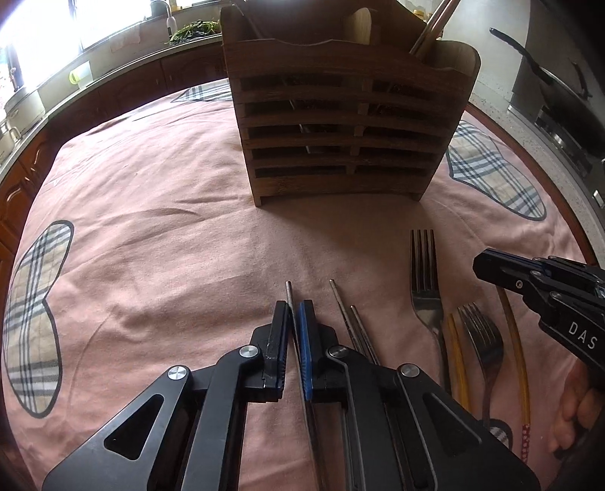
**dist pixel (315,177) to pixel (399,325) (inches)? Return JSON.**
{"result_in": 4.3}

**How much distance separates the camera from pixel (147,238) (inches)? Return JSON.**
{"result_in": 5.9}

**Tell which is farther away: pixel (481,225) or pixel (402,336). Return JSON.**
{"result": "pixel (481,225)"}

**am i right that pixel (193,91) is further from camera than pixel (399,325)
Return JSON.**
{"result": true}

